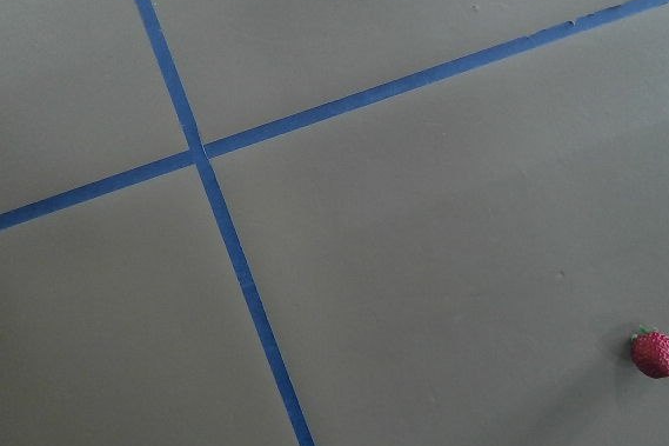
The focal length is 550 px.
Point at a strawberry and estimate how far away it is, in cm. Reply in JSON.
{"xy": [656, 354], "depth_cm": 36.0}
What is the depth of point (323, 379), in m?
0.374
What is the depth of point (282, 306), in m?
0.370
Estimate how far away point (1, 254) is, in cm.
35.9
